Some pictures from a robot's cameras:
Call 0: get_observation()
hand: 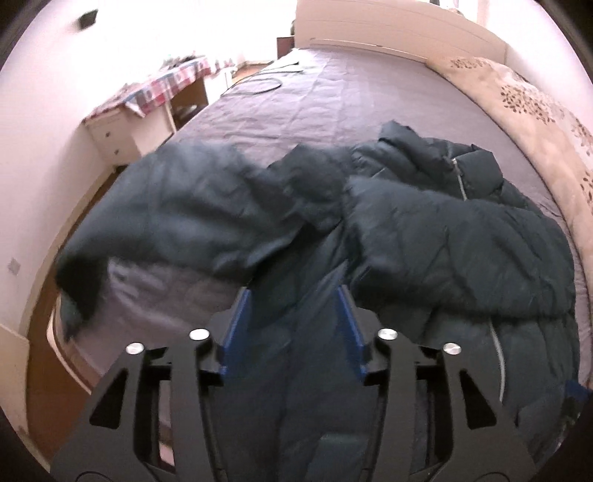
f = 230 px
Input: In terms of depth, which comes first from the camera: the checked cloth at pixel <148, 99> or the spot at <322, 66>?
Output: The spot at <322, 66>
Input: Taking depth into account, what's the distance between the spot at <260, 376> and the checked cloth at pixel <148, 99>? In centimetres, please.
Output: 146.8 cm
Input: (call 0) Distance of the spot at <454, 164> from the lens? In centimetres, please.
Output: 29.2 cm
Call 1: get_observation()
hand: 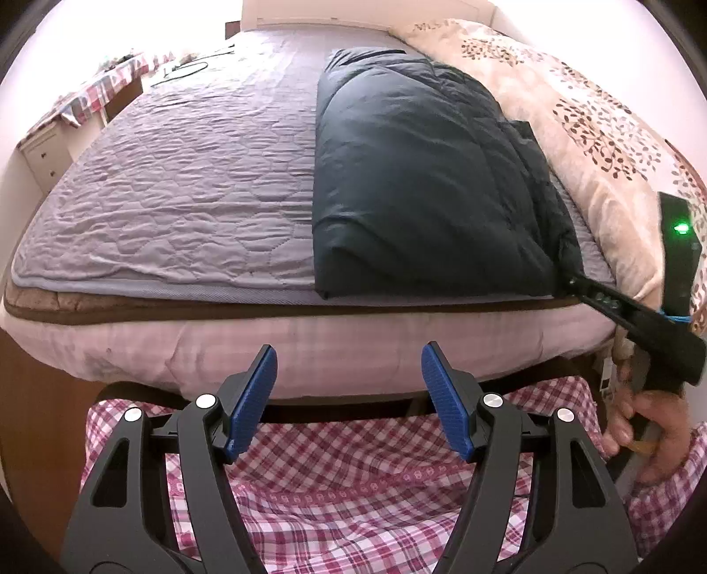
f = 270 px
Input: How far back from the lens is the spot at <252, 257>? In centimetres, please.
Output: 21.5 cm
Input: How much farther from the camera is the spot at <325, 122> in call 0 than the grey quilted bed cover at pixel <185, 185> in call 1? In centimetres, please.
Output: 19.5 cm
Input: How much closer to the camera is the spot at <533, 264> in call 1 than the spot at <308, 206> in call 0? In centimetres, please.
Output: 7.0 cm
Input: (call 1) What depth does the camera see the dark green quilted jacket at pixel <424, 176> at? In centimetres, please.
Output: 16.3 cm
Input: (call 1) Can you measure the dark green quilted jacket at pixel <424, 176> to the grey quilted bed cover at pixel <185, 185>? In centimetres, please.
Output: 25.5 cm
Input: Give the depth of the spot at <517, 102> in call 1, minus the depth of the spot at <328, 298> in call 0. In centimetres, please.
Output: 29.6 cm
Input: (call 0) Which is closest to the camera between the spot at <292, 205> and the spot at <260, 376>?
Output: The spot at <260, 376>
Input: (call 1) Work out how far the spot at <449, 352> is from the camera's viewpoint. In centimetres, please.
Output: 22.5 cm
